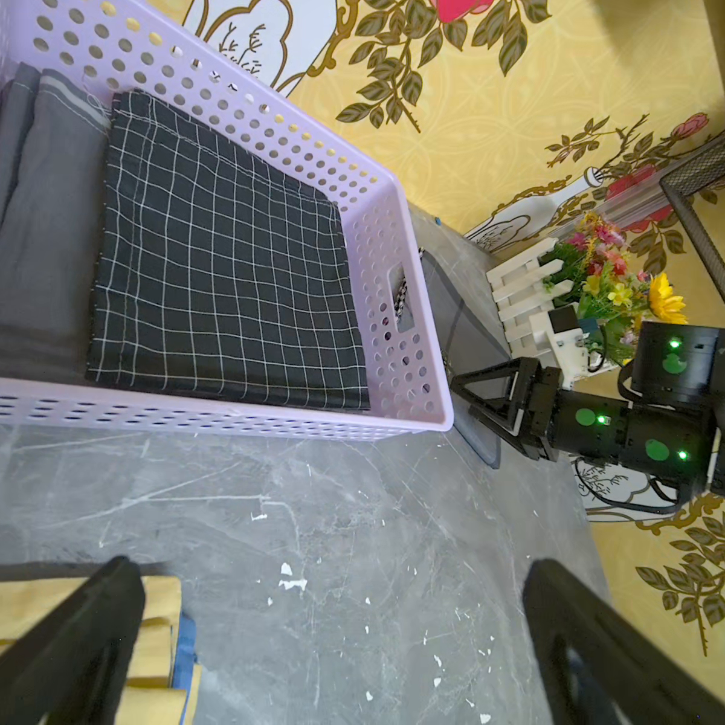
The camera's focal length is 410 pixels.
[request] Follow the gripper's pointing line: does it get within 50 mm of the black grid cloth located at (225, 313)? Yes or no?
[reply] No.
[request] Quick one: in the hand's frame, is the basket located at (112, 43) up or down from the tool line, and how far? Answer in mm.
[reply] 140 mm up.
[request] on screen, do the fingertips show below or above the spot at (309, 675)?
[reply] Above.
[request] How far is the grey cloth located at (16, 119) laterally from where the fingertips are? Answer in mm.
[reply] 187 mm left.
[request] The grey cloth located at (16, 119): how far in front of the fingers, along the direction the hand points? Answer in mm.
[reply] ~213 mm.
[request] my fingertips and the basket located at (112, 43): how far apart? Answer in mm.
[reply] ~343 mm.
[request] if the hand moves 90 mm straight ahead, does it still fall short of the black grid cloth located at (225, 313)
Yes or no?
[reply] Yes.
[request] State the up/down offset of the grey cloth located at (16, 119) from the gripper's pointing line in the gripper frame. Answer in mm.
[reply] 95 mm up.
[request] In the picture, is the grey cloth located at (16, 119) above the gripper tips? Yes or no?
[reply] Yes.
